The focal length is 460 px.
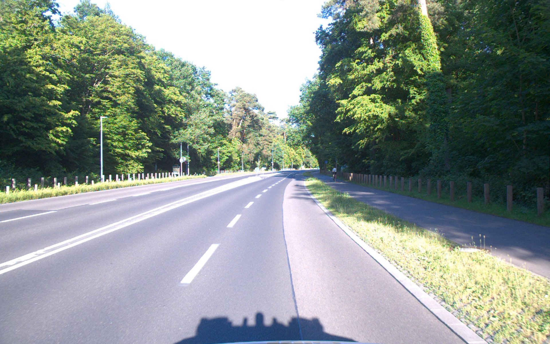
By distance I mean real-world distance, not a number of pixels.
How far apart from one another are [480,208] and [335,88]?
29.6m

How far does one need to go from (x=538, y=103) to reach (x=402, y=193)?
390 inches

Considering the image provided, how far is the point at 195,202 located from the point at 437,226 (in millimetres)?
10552

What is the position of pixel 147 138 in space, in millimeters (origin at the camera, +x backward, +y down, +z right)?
(-61617, -3897, -17594)

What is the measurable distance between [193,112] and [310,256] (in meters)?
67.5

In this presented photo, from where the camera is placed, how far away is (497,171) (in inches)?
794

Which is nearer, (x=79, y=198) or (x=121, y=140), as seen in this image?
(x=79, y=198)

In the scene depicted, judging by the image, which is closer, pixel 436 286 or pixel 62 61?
pixel 436 286

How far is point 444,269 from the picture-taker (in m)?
6.91

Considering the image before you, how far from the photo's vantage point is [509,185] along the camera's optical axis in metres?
14.4

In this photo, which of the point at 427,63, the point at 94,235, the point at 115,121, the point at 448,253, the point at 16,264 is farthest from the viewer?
the point at 115,121

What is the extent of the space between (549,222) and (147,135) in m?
56.8

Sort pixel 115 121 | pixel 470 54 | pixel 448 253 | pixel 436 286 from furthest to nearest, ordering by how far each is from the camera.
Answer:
pixel 115 121 → pixel 470 54 → pixel 448 253 → pixel 436 286

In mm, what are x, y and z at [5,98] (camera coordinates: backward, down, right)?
(-29074, -4225, -17262)

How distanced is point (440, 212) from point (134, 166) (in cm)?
4244

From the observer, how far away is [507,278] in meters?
6.20

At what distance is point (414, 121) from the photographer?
3473cm

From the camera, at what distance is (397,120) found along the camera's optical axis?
121ft

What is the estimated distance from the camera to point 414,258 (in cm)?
785

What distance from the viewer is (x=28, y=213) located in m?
13.4

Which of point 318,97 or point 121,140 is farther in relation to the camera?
point 318,97

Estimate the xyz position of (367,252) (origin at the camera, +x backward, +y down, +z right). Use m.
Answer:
(-8.42, 1.44, 1.60)

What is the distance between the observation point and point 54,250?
27.0 ft
